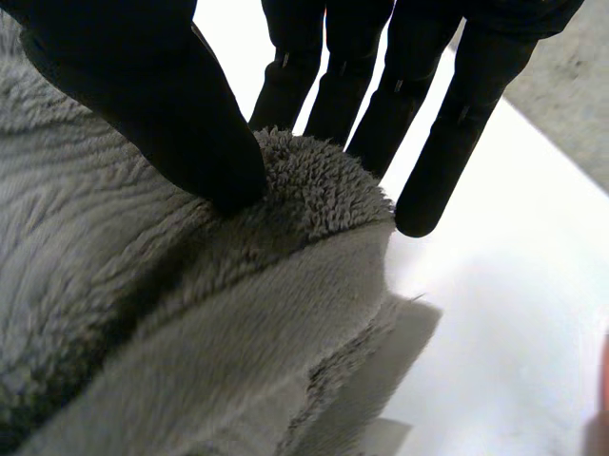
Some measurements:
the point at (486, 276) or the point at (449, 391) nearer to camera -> the point at (449, 391)
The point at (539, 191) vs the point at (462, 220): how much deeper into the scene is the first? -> 94 millimetres
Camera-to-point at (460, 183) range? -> 287 millimetres
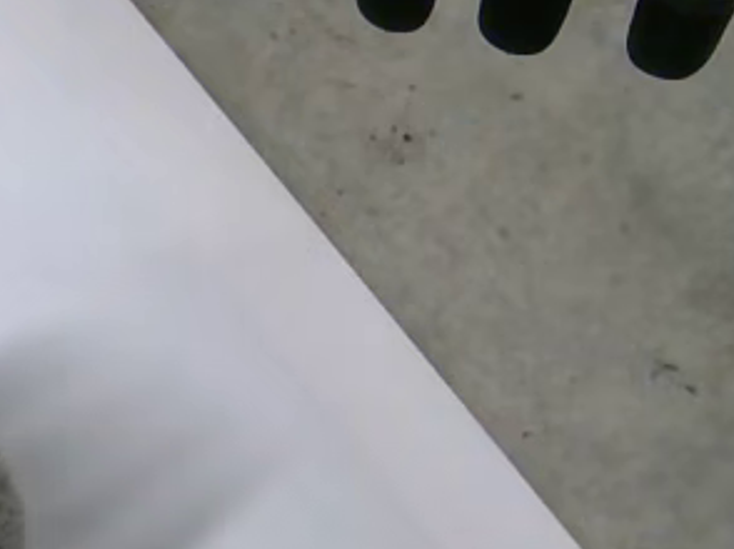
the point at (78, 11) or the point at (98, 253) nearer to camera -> the point at (98, 253)
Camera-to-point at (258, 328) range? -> 459 millimetres
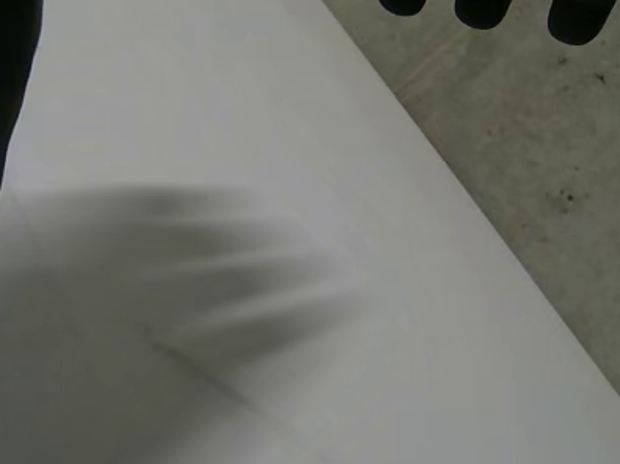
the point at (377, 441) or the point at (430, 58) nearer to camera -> the point at (377, 441)
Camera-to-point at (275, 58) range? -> 450 millimetres
